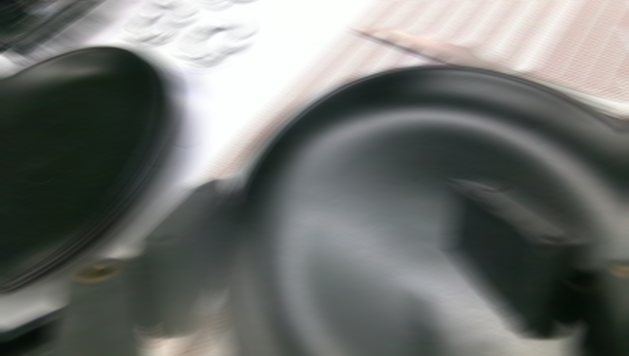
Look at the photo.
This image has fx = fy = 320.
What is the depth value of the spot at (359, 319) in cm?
14.8

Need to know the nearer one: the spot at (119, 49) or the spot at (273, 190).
spot at (273, 190)

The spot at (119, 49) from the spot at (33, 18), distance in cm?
18.7

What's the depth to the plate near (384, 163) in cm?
18.9

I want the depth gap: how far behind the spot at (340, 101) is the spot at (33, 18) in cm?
14.9

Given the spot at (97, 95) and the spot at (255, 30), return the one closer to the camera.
spot at (97, 95)

